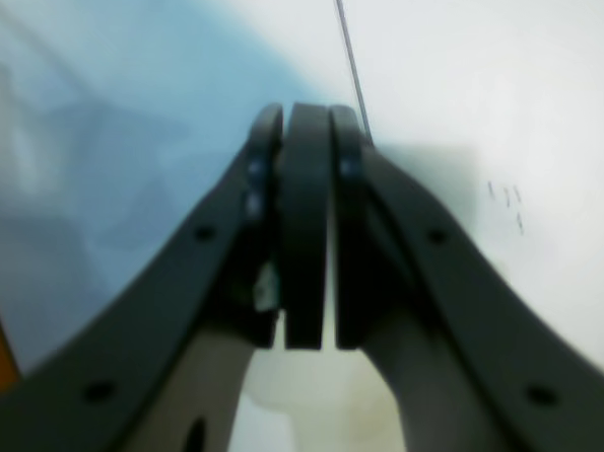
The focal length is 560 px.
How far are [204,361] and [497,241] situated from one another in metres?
0.104

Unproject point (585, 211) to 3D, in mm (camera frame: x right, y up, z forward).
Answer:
(77, 4, 148)

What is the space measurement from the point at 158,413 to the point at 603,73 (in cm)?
13.2

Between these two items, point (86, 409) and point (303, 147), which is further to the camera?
point (303, 147)

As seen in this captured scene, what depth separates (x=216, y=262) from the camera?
0.258ft

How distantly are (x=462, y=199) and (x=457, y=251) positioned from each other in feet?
0.240

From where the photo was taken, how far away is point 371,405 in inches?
6.84

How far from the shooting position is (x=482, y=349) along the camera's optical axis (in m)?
0.064

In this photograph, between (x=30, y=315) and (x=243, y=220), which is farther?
(x=30, y=315)

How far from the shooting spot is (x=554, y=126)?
14.1cm

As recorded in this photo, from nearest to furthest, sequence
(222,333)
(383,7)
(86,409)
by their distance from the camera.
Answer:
(86,409) < (222,333) < (383,7)

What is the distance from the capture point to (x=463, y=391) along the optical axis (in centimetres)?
6.2

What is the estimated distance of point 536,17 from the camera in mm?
133

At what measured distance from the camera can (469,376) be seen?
0.200 feet

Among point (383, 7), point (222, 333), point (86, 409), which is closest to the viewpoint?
point (86, 409)

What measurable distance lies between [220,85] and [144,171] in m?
0.032

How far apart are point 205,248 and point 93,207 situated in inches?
3.51

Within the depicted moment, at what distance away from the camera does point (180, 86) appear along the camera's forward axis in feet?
0.476

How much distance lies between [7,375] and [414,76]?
0.149 m

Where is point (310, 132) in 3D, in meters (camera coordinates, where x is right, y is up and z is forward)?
(0.002, 0.017, 0.100)

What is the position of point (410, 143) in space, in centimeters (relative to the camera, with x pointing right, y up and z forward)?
(2.9, 2.2, 14.5)

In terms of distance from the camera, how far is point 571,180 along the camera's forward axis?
0.477 feet

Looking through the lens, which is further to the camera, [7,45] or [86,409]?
[7,45]
